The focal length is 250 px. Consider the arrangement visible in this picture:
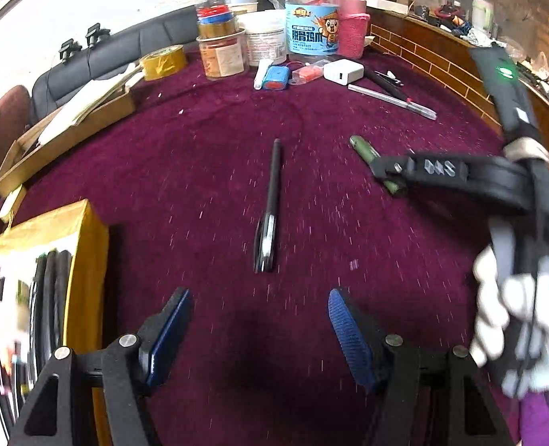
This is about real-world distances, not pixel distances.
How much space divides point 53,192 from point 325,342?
38.0cm

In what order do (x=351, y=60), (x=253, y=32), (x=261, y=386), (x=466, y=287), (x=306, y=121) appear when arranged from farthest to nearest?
(x=351, y=60) > (x=253, y=32) > (x=306, y=121) > (x=466, y=287) > (x=261, y=386)

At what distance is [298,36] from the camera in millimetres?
348

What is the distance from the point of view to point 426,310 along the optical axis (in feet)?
0.487

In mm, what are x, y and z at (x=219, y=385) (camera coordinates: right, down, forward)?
(-34, 103, 128)

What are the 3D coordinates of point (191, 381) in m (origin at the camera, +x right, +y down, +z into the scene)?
(-0.053, 0.103, 0.129)

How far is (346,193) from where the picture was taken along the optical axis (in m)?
0.213

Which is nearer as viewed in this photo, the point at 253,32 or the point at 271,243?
the point at 271,243

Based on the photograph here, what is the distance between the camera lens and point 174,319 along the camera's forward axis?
0.088m

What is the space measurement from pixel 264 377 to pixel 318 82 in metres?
0.401

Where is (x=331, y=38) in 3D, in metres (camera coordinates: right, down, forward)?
(0.107, -0.331, 0.343)

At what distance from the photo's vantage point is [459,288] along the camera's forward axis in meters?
0.154

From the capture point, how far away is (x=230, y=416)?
0.380ft

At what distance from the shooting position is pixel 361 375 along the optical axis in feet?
0.215

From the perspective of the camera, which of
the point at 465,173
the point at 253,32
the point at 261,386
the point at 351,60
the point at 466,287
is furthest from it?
the point at 351,60

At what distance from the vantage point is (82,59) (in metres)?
0.847

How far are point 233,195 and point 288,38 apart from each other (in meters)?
0.361

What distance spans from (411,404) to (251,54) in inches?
19.30

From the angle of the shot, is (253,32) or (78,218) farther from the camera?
(253,32)

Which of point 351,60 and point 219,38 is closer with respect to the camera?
point 219,38

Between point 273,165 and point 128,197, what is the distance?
0.153 meters

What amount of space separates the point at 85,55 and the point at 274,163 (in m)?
1.552

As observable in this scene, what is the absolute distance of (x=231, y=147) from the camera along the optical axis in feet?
0.844
